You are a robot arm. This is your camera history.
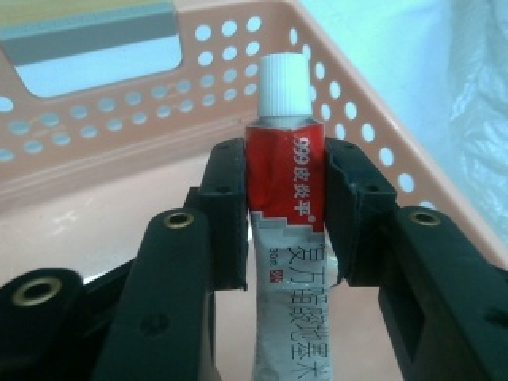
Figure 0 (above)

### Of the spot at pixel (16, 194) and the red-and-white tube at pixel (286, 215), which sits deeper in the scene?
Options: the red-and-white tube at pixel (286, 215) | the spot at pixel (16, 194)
the spot at pixel (16, 194)

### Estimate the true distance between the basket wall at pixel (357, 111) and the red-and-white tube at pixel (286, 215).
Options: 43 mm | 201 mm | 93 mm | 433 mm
93 mm

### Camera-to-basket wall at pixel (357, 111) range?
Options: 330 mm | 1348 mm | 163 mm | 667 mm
163 mm

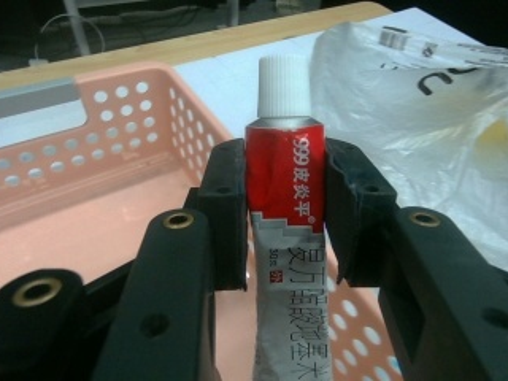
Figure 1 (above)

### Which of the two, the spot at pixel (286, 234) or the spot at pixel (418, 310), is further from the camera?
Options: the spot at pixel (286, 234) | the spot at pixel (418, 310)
the spot at pixel (286, 234)

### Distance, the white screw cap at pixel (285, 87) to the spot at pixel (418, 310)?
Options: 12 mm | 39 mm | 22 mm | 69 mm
69 mm

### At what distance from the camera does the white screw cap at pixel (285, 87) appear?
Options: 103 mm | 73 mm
103 mm

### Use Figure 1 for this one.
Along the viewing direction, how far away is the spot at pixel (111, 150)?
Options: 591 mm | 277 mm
277 mm

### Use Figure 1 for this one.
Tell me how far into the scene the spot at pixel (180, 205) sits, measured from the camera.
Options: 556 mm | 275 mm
275 mm

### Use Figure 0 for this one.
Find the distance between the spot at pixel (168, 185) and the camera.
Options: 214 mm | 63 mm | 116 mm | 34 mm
214 mm

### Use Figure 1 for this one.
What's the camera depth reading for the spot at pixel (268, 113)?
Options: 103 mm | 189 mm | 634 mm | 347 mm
103 mm

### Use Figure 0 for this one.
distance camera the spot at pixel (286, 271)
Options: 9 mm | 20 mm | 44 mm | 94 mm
94 mm

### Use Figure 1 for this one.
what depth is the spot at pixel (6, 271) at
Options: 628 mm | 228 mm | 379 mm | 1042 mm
228 mm

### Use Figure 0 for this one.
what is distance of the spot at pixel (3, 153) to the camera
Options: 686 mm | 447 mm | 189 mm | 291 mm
189 mm

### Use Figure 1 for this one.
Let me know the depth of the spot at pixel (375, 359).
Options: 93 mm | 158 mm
158 mm

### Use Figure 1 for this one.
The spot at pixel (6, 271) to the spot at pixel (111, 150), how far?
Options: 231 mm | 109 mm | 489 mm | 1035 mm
109 mm

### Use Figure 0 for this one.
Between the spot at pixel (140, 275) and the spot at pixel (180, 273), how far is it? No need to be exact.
7 mm.

